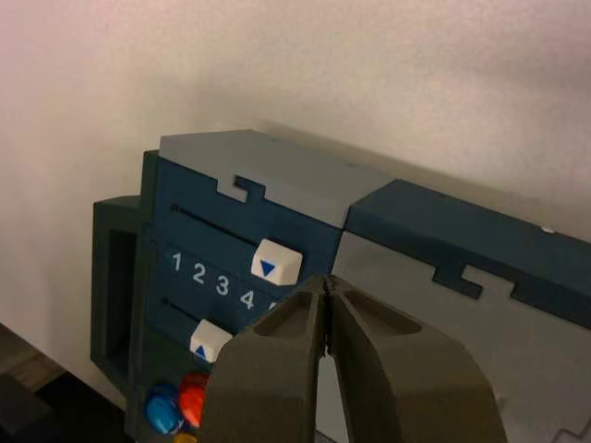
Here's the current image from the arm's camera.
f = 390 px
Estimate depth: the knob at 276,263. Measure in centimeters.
The camera is 15.7 centimeters from the knob at 276,263.

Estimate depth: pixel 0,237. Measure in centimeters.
The camera is 47.0 centimeters from pixel 0,237.

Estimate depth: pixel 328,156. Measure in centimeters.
The camera is 23.0 centimeters from pixel 328,156.

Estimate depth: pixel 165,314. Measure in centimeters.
The camera is 21.7 centimeters from pixel 165,314.

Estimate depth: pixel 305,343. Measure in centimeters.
The camera is 8.6 centimeters from pixel 305,343.

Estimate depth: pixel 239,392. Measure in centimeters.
The camera is 7.1 centimeters from pixel 239,392.

